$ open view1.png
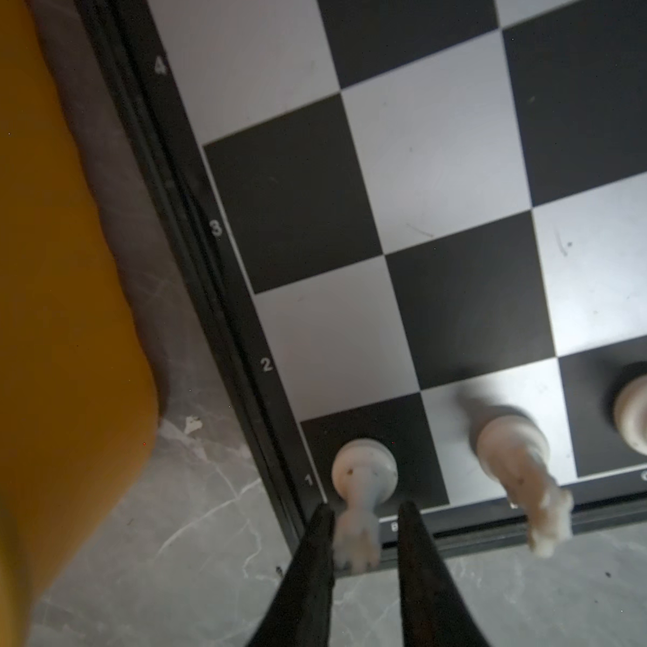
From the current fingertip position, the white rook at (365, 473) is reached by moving 0.0 cm right, 1.0 cm up and 0.7 cm forward.
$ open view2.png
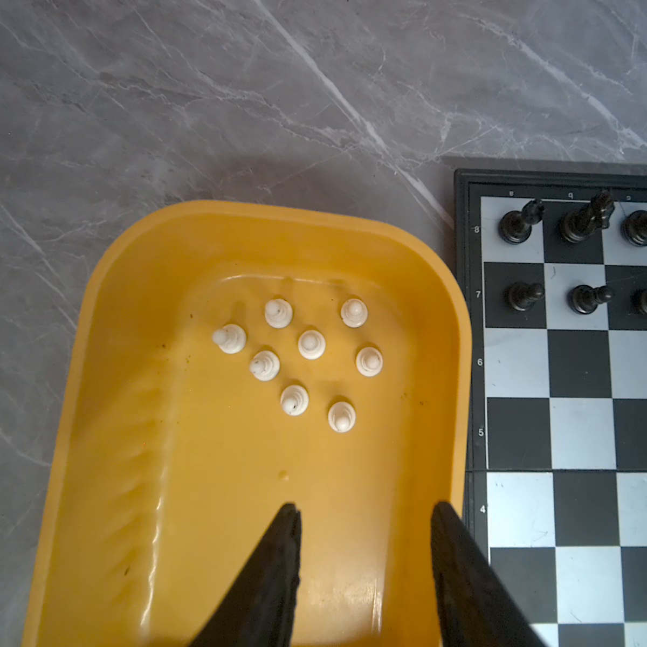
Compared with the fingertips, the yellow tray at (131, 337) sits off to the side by 11.1 cm left.
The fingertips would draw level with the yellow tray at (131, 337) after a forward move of 9.1 cm.
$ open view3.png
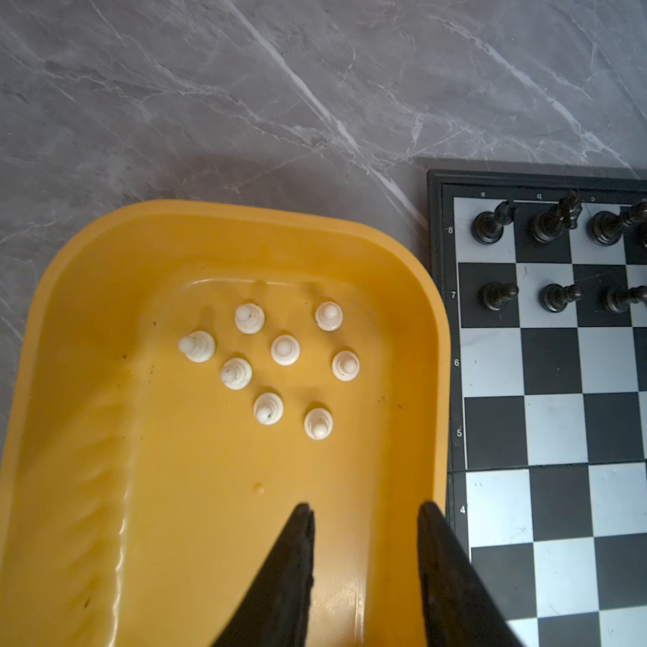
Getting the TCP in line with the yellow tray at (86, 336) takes 12.1 cm left and 1.0 cm up.
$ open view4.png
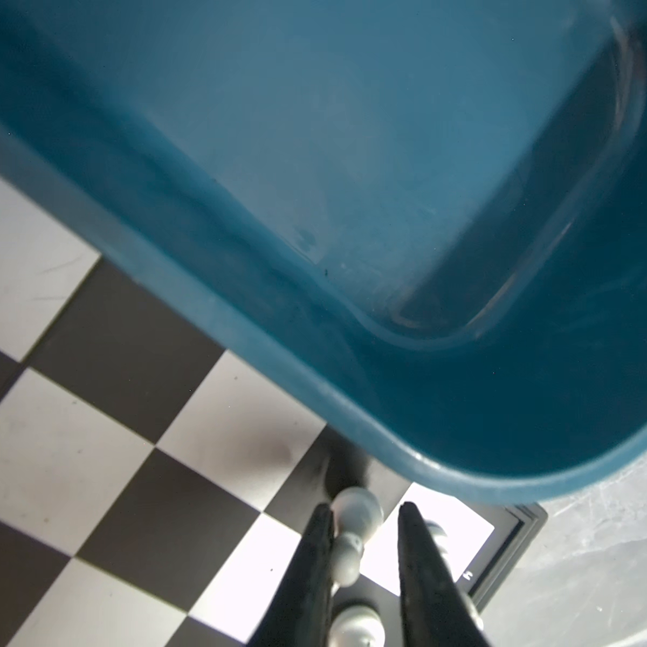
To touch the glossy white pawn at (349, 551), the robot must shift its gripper 0.4 cm left, 0.2 cm down and 0.5 cm back.
